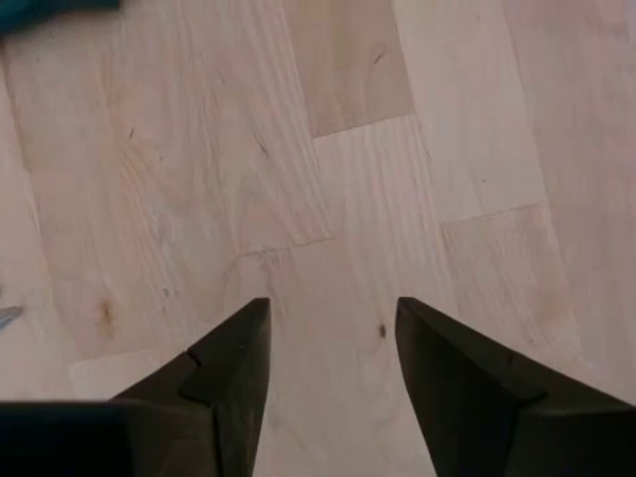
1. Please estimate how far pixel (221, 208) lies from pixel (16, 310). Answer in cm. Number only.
11.6
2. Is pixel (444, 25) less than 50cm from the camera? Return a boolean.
True
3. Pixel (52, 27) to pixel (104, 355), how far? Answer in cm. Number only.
16.6
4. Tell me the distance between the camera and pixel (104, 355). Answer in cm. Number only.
20.0
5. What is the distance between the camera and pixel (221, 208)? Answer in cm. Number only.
19.9
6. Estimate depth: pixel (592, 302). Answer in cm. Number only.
19.1
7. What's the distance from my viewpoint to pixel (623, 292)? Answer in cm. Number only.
19.1
